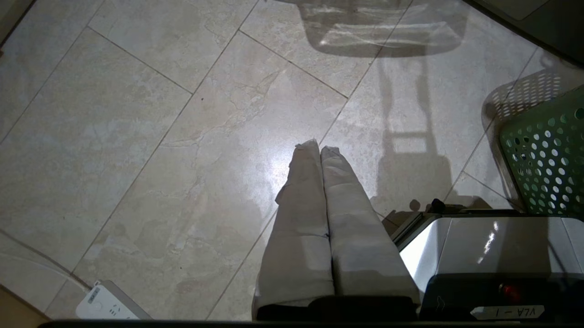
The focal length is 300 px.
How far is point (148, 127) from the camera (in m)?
0.753
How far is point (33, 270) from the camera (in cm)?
74.3
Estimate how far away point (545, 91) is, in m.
0.760
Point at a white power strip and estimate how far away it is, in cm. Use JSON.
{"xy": [106, 304], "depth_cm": 71.2}
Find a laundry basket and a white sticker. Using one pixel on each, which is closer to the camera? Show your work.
Laundry basket: pixel (542, 135), depth ≈ 60.6 cm
White sticker: pixel (522, 311), depth ≈ 48.1 cm
Comparison: 48.1 < 60.6
Closer: white sticker
